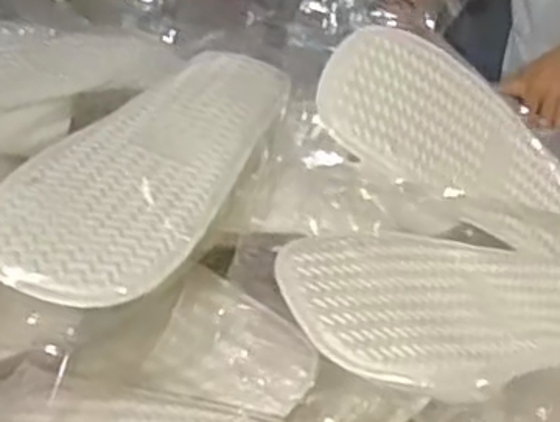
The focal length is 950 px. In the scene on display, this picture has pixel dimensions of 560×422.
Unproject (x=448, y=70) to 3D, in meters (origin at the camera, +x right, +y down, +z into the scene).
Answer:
(0.103, -0.085, 0.576)

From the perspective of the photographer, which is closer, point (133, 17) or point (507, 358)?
point (507, 358)

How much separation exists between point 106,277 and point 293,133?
16.4 centimetres

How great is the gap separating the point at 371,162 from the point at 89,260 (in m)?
0.161

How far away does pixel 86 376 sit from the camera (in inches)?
20.23

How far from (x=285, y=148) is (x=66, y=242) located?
15.6 cm

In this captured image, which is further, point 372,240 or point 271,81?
point 271,81

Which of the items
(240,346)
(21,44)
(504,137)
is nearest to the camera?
(240,346)

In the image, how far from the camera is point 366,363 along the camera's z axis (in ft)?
1.511

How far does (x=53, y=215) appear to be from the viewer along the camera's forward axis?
505 millimetres

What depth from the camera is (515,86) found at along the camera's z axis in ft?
3.632

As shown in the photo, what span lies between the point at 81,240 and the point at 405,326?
0.172 metres

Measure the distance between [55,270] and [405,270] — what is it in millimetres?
182

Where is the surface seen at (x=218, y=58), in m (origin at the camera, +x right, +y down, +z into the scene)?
(-0.040, -0.100, 0.631)

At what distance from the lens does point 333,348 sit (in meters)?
0.459

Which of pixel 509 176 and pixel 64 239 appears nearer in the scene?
pixel 64 239

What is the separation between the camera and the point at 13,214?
50.0 cm

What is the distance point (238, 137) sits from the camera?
0.576 metres

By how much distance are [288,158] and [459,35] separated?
969 mm

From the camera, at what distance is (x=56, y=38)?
0.664m

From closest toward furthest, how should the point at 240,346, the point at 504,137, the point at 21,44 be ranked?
the point at 240,346, the point at 504,137, the point at 21,44

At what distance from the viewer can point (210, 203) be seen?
0.534 meters

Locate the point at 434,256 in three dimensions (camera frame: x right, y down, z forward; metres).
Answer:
(0.086, 0.025, 0.525)
